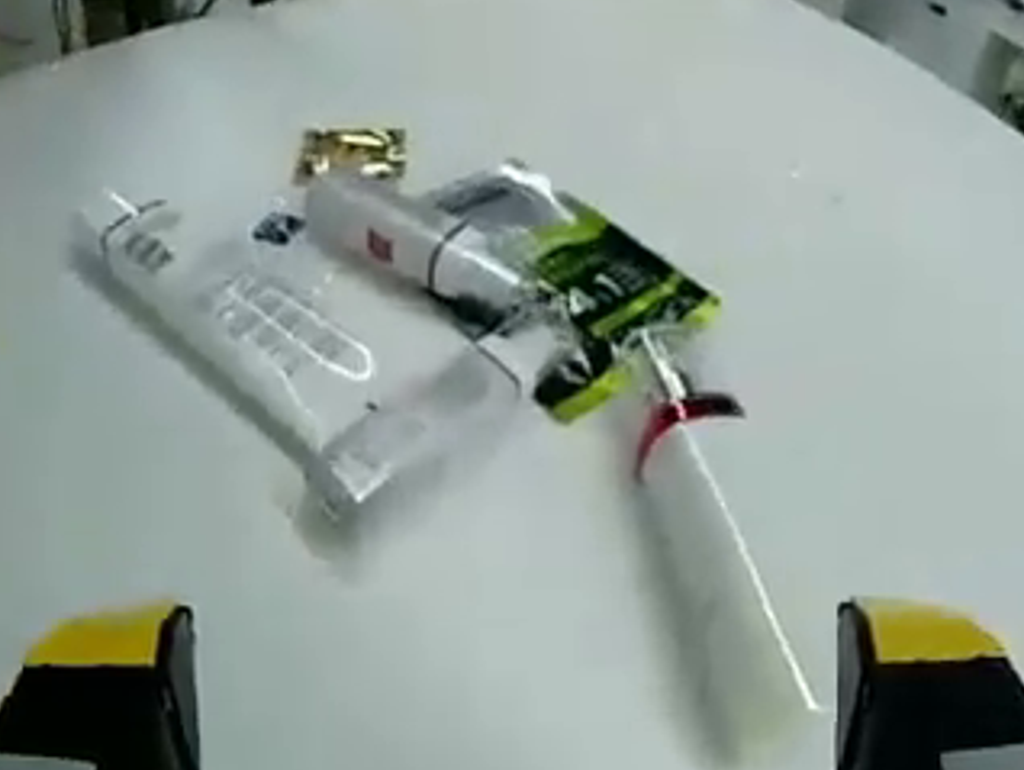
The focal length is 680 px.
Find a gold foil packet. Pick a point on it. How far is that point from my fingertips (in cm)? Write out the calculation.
Where the fingertips would meet: pixel (573, 589), depth ≈ 12.8 cm
Gold foil packet: pixel (375, 149), depth ≈ 40.2 cm
Ahead = object depth - fingertip depth = 40.2 - 12.8 = 27.4 cm
Right of the fingertips ≈ -9.7 cm
Down from the fingertips ≈ -15.4 cm
Straight-line distance = √(ahead² + right² + down²) = √(27.4² + (-9.7)² + (-15.4)²) = 32.9 cm
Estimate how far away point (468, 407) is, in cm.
24.0
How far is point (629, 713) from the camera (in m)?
0.194
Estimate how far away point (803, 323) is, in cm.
35.3
